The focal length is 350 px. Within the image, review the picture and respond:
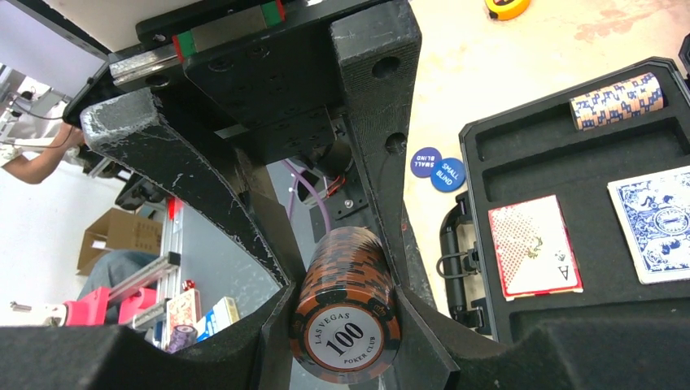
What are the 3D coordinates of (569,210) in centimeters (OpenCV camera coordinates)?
(20.9, 1.1, 33.5)

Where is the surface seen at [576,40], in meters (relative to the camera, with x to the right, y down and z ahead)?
(0.287, -0.204, 0.446)

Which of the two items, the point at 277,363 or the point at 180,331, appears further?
the point at 180,331

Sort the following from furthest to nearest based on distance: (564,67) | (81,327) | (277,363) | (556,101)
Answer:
(564,67), (556,101), (277,363), (81,327)

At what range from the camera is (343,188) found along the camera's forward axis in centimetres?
57.5

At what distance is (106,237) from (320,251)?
2484 millimetres

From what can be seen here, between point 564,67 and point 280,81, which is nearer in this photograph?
point 280,81

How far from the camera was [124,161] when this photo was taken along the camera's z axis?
0.098 metres

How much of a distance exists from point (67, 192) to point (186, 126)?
264.3 cm

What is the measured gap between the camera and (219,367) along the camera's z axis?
4.8 centimetres

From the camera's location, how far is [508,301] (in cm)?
33.7

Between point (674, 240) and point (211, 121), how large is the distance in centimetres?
35.0

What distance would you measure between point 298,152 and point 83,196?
102.99 inches

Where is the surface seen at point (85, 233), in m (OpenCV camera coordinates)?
(-1.619, 0.206, 2.128)

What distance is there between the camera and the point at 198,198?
119 mm

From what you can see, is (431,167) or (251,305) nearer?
(431,167)

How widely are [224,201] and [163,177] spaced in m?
0.021

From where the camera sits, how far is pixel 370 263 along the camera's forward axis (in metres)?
0.144

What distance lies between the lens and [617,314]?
0.304 m

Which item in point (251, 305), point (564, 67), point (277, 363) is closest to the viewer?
point (277, 363)

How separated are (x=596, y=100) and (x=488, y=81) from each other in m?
0.180

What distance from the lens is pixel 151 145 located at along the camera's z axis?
96 mm

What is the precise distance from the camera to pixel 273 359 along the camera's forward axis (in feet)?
0.265
